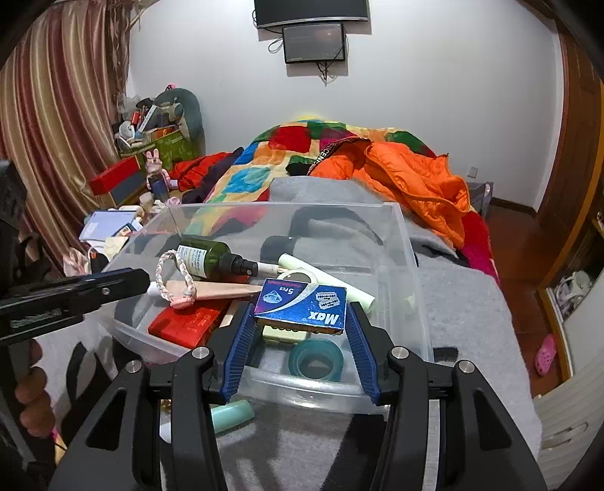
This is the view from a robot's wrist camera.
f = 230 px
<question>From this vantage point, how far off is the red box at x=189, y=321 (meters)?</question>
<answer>0.173 m.</answer>
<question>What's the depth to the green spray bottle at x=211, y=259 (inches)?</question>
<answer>8.4 in.</answer>
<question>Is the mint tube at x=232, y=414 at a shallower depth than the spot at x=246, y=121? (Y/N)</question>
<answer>Y.</answer>
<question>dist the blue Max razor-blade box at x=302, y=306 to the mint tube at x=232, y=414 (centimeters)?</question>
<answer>8.9 cm.</answer>
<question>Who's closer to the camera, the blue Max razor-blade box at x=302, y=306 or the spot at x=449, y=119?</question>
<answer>The blue Max razor-blade box at x=302, y=306.</answer>
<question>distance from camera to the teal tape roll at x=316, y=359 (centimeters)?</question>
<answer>16.2 cm.</answer>
